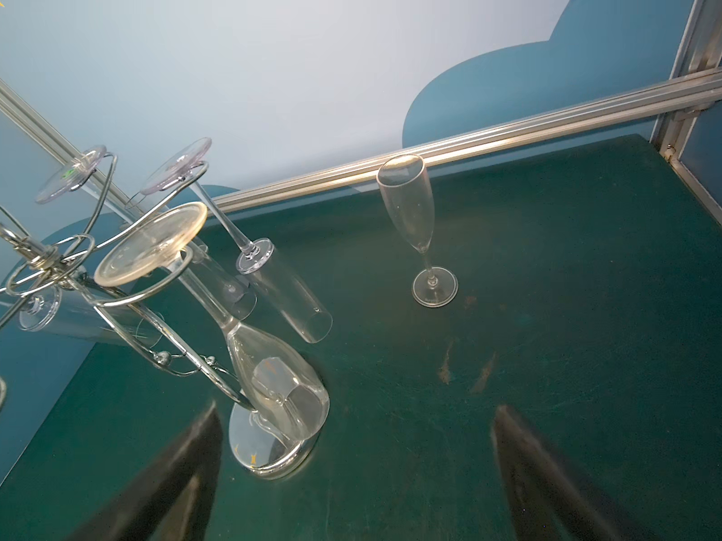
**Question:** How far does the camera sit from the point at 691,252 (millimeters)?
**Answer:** 377 mm

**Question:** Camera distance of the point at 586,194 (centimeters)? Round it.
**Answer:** 47 cm

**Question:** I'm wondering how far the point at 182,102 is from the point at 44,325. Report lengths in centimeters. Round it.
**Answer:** 51 cm

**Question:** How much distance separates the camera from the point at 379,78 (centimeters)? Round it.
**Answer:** 50 cm

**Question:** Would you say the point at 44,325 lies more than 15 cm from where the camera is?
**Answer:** yep

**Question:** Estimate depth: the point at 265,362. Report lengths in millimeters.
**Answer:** 256 mm

